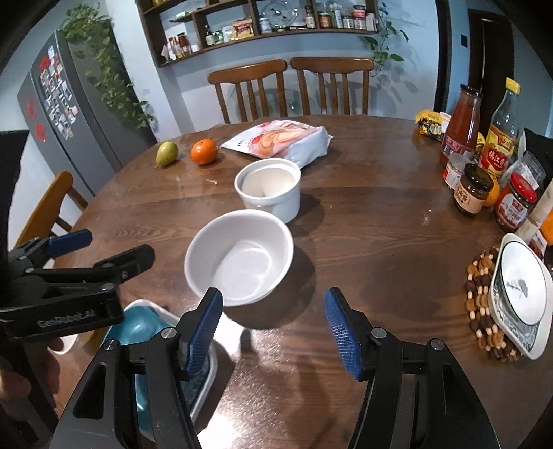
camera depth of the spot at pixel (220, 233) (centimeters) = 24.9
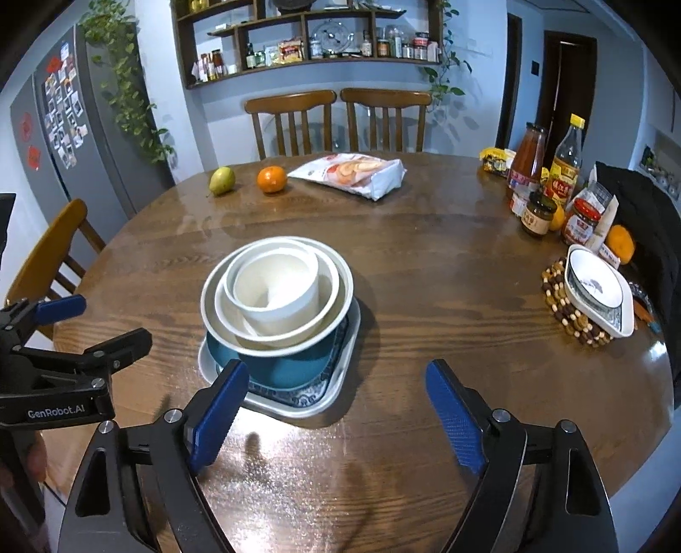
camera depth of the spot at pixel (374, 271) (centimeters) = 33.0
